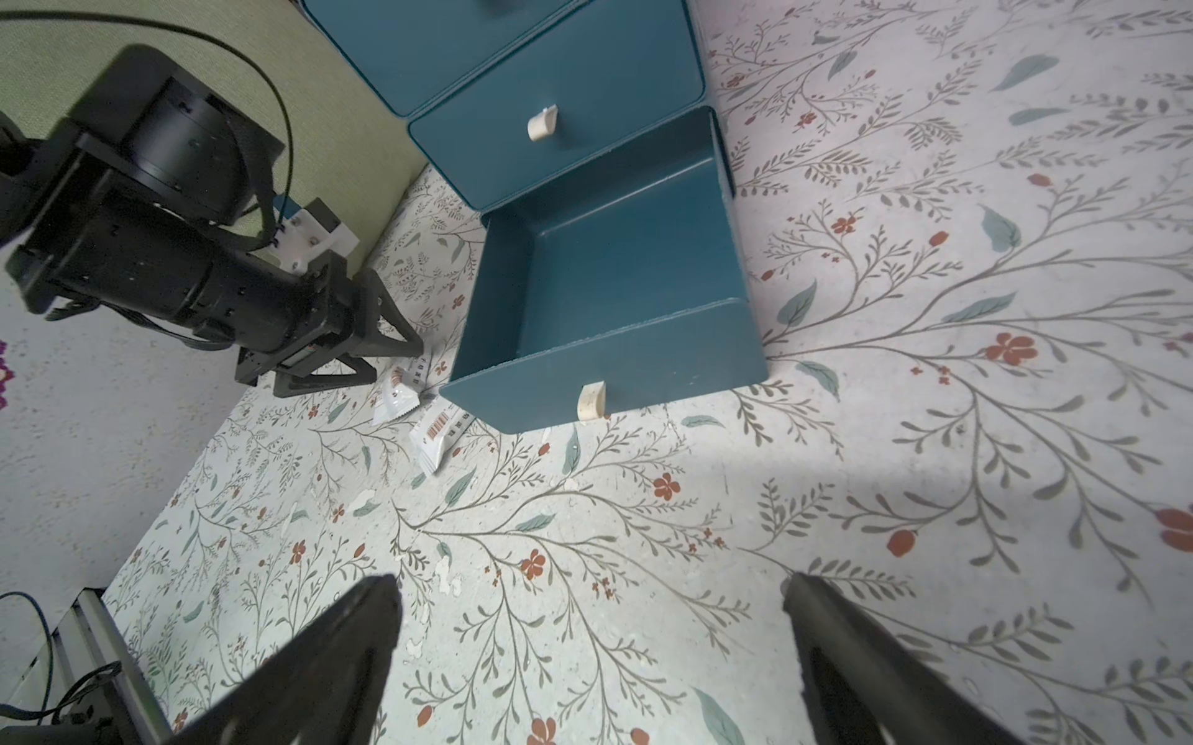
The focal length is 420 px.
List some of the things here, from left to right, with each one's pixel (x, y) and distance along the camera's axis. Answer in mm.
blue drawer box: [411, 53], 239 mm
white packet: [442, 425], 322 mm
blue drawer box: [613, 71], 244 mm
blue drawer box: [623, 270], 323 mm

